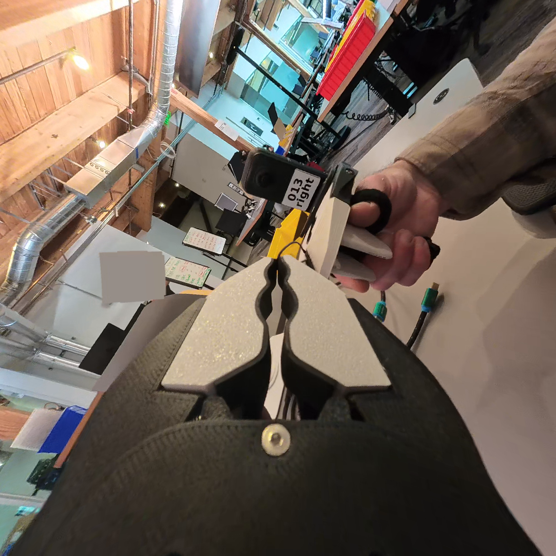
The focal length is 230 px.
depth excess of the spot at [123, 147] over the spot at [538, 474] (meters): 3.33
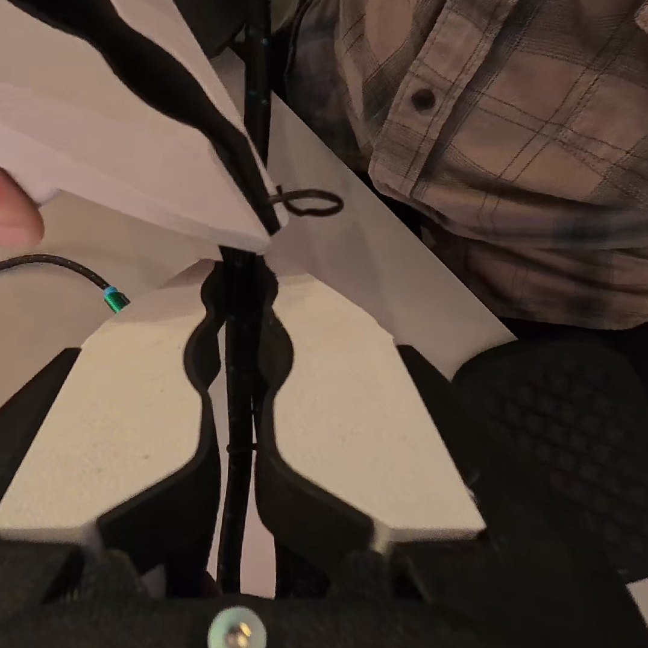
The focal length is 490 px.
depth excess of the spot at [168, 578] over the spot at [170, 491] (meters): 0.29
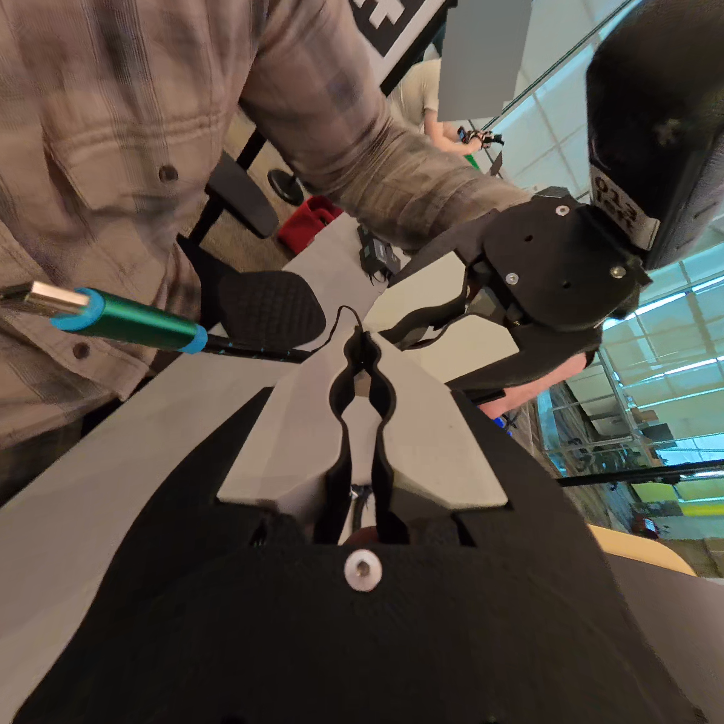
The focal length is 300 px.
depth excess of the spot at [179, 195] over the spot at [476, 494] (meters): 0.16
